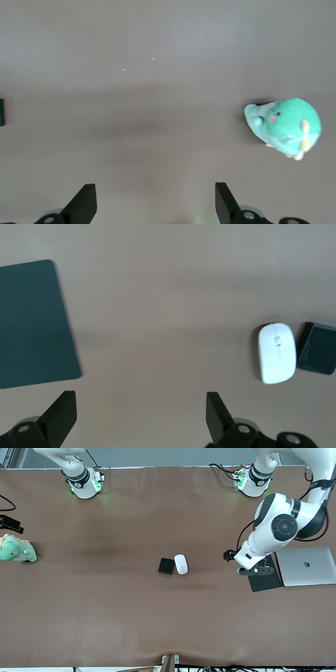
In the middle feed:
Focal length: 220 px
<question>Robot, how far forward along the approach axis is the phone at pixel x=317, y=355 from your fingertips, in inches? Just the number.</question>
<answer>8.7</answer>
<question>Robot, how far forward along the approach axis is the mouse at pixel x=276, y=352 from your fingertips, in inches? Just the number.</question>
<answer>8.0</answer>
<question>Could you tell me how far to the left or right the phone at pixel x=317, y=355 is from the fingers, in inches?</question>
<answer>11.6 right</answer>
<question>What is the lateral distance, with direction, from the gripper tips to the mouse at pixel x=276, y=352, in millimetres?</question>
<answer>214 right</answer>
